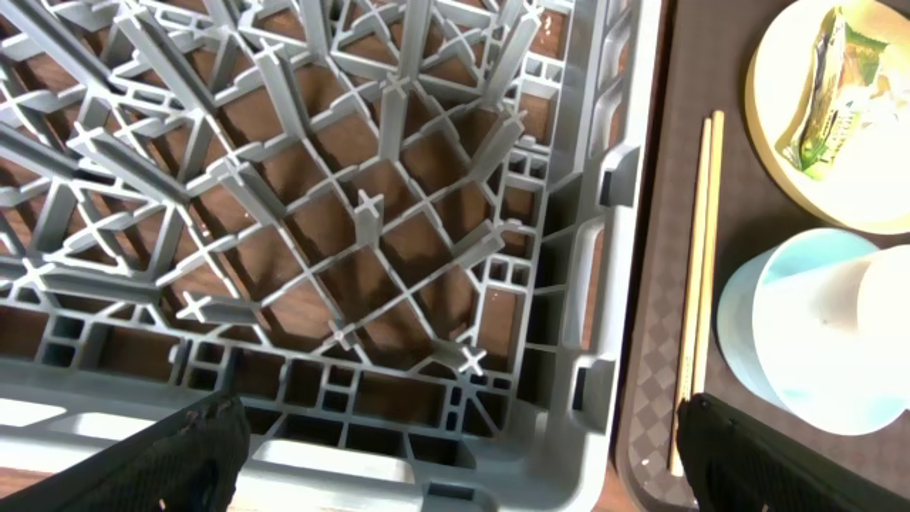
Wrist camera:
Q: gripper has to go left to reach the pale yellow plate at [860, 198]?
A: No.
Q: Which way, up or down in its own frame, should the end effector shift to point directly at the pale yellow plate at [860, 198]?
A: Down.
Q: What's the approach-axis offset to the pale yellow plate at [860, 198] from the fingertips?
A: 0.251m.
